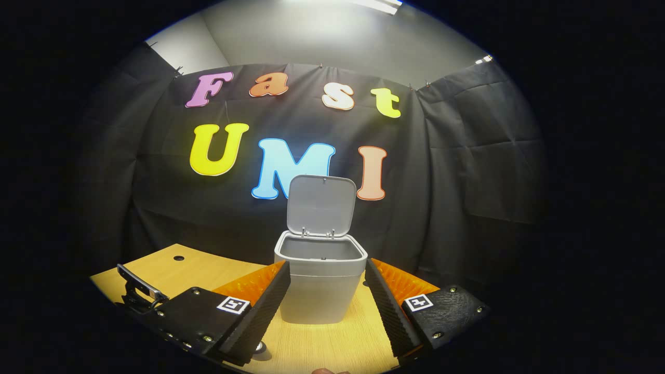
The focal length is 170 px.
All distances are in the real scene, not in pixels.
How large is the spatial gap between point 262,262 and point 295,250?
1.065ft

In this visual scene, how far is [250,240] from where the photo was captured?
0.658 m

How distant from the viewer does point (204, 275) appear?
1.327 ft

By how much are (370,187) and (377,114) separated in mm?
483

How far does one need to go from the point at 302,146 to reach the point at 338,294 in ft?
2.185

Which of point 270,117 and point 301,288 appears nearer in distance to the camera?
point 301,288

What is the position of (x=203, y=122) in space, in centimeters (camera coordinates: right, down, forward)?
(-66.1, -40.8, 61.0)

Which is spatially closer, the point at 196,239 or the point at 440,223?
the point at 196,239

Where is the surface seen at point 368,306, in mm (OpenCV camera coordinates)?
(136, 460, 435)

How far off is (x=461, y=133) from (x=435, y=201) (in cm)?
47.8

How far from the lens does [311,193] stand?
47.9 cm

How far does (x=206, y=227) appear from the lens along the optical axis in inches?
23.94

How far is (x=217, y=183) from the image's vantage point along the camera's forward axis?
2.076 feet

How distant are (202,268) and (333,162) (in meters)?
0.781

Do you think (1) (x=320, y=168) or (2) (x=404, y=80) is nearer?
(1) (x=320, y=168)

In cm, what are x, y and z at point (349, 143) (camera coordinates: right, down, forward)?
(9.8, -26.3, 77.3)

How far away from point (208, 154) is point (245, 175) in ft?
0.814

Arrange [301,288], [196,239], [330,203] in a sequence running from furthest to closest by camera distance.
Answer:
[196,239] > [330,203] > [301,288]

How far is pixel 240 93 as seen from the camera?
0.664m

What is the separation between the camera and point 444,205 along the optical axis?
742 millimetres

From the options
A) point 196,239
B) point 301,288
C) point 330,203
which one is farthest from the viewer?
point 196,239

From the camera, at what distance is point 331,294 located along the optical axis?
11.26 inches

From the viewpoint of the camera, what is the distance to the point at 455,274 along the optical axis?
23.06 inches
